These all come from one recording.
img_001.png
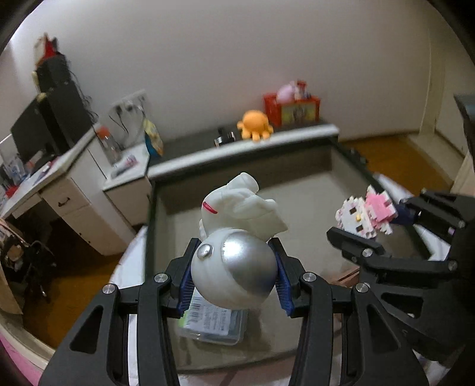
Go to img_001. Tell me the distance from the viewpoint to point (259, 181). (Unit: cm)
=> About 26.3 cm
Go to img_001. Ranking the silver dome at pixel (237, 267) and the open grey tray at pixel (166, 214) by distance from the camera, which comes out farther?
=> The open grey tray
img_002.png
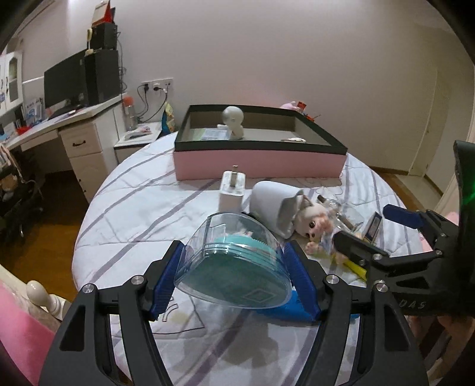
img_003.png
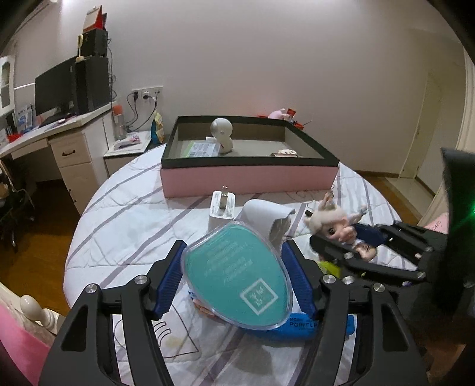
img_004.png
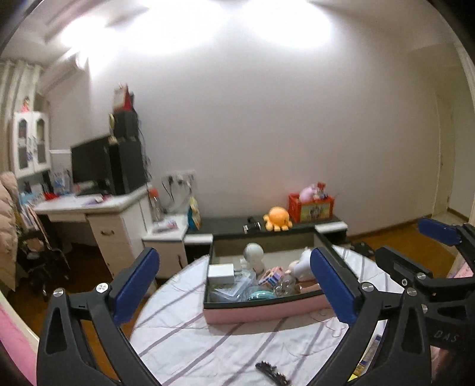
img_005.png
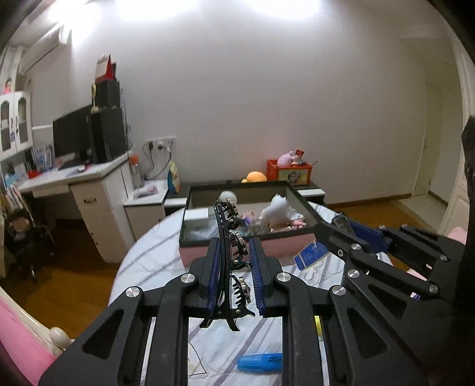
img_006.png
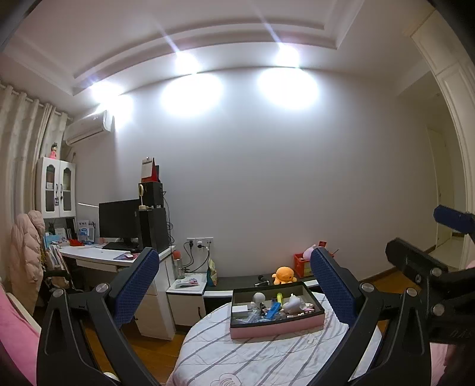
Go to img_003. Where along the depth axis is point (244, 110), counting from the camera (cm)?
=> About 131.9 cm
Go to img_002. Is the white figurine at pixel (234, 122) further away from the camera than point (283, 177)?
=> Yes
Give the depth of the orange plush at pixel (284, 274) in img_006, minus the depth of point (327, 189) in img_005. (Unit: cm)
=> -41.8 cm
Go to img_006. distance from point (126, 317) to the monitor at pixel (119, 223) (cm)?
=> About 176.0 cm
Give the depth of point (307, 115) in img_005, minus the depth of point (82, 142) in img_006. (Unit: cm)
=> -37.5 cm
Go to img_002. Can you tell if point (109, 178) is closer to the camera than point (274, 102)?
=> Yes
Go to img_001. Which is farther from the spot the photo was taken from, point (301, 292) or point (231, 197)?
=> Point (231, 197)
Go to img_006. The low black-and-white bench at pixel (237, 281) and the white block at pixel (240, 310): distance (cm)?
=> About 107.3 cm
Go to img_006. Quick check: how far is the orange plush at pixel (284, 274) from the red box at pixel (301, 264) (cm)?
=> About 19.7 cm
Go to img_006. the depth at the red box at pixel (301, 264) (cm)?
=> About 137.4 cm
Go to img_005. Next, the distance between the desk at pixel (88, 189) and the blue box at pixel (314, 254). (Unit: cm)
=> About 118.2 cm
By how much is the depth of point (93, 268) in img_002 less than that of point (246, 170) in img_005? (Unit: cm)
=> 138.4 cm
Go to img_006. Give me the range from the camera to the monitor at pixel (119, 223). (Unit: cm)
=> About 148.2 cm
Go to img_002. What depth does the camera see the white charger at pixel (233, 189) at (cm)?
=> About 17.5 cm
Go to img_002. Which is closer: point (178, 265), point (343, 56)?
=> Point (178, 265)
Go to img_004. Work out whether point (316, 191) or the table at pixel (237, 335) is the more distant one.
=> Point (316, 191)
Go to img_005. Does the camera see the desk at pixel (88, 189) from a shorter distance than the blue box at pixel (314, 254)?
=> No
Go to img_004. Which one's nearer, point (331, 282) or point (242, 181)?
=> Point (331, 282)
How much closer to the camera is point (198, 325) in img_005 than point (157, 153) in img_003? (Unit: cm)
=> 15.0 cm
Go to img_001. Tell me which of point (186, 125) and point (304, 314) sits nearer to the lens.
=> Point (304, 314)
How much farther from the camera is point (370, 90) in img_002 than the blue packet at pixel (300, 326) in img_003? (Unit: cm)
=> 111.8 cm
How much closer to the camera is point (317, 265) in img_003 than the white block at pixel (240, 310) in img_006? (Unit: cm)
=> 39.9 cm
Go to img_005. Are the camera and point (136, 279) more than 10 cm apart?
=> Yes
